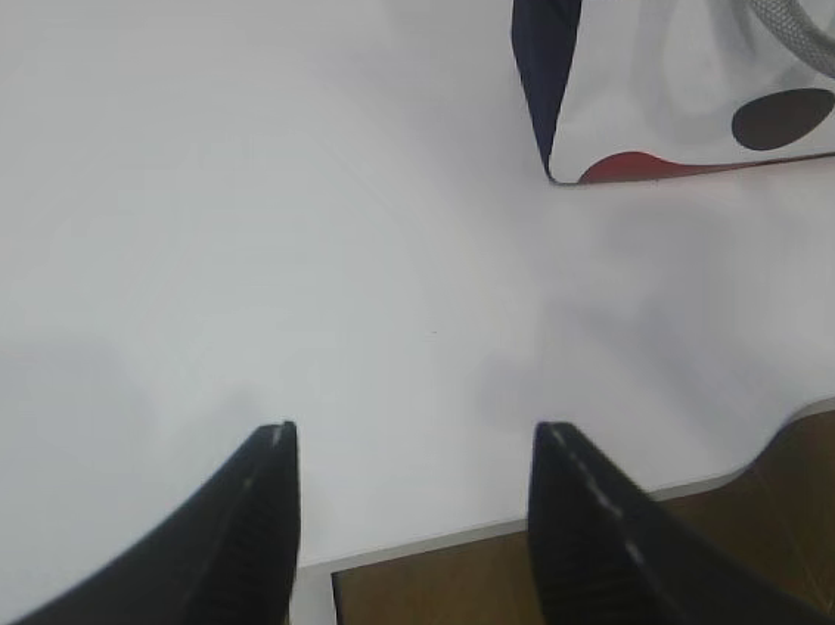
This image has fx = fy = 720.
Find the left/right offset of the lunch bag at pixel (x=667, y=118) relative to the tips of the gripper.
Should be 13.0 centimeters to the right.
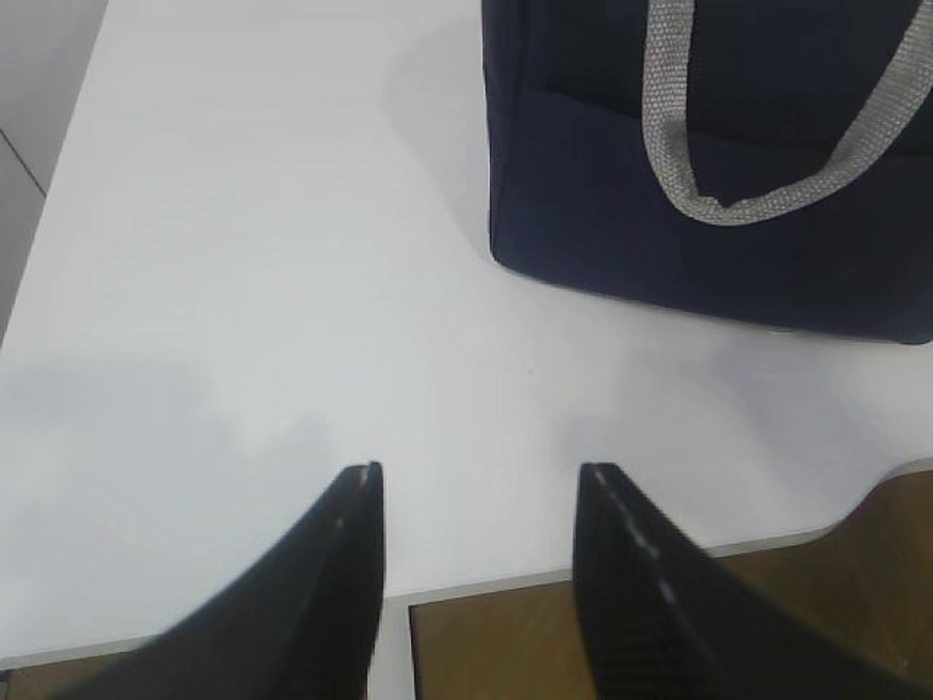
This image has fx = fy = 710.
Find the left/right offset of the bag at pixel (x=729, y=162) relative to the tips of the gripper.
Should be 7.9 centimeters to the right.
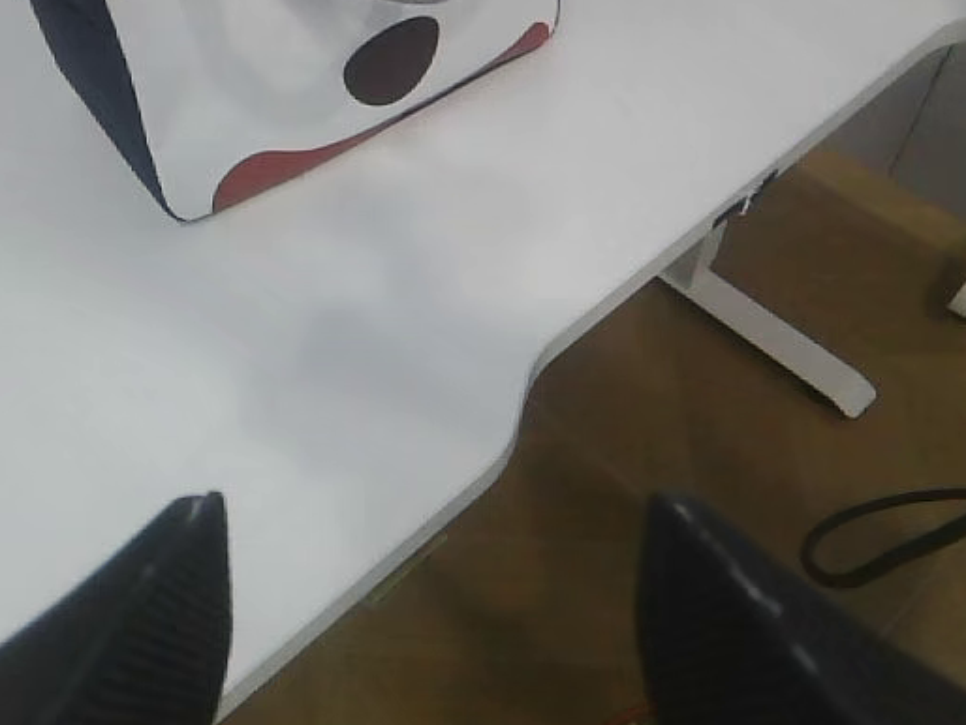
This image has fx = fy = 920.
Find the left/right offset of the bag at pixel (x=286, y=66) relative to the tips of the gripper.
Should be 6.0 centimeters to the left.
